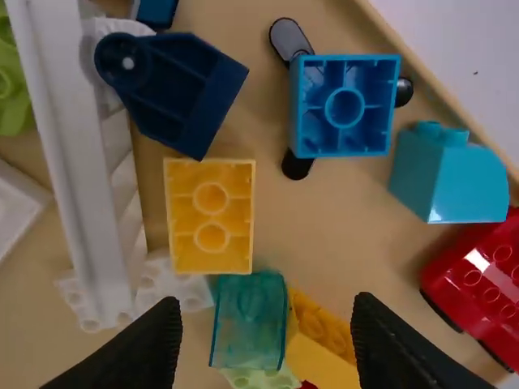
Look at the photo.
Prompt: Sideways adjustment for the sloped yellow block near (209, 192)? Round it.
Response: Left: 0.02 m.

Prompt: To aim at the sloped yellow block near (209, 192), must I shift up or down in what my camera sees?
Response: Up.

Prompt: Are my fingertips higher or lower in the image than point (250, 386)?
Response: Higher.

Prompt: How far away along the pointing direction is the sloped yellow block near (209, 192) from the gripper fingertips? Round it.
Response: 0.04 m.

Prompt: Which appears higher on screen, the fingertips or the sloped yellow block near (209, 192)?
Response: The sloped yellow block near (209, 192).

